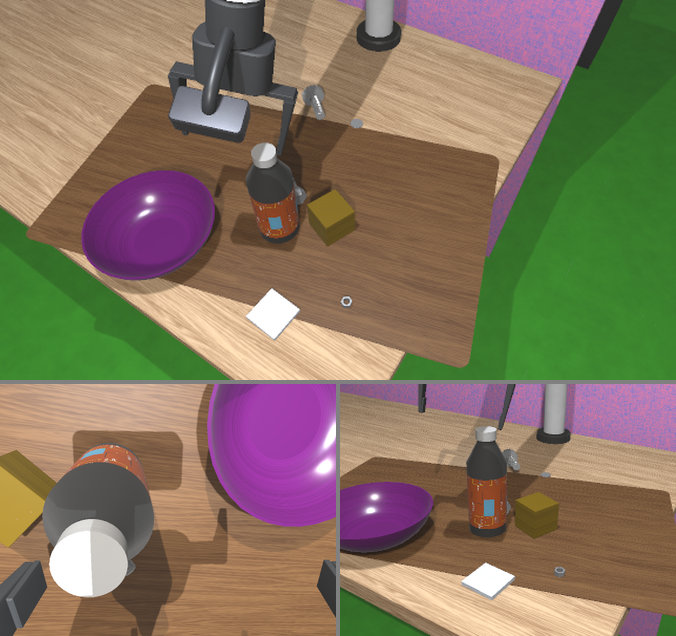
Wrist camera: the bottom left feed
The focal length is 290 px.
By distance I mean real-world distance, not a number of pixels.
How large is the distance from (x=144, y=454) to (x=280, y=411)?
13.3 cm

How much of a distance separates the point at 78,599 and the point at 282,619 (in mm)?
245

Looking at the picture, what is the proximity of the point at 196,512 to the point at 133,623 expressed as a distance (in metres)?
0.146

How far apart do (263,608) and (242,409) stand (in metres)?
0.234

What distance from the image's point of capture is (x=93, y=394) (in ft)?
0.801

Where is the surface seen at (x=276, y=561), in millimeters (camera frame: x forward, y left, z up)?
(324, -124, -59)

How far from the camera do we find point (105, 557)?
0.117 m

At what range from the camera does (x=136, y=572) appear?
1.002 ft

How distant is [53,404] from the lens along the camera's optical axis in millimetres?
243

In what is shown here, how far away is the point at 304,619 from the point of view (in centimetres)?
36.0

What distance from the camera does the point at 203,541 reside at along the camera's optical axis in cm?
30.3

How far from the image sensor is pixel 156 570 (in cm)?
30.7

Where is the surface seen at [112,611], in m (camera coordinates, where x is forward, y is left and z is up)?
(0.317, 0.060, -0.110)

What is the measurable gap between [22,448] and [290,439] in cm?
24.4

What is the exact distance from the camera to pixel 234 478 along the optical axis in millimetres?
255

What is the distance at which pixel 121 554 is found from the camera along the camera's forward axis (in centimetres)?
11.8

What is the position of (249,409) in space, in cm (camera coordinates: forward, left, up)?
(26.0, -7.4, 9.2)

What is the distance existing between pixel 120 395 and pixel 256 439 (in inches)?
5.12
